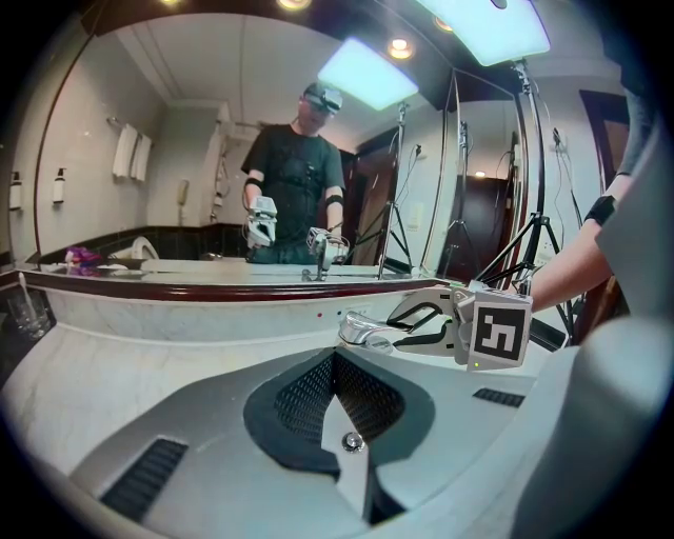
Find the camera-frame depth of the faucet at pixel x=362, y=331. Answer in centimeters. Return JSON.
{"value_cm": 26.5}
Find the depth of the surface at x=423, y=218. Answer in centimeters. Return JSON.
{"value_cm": 90.0}
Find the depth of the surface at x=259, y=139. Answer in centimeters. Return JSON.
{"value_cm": 65.8}
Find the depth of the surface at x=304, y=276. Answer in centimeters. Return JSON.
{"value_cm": 52.3}
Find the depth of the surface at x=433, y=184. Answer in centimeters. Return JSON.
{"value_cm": 84.3}
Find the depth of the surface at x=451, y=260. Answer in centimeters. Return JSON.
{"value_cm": 78.3}
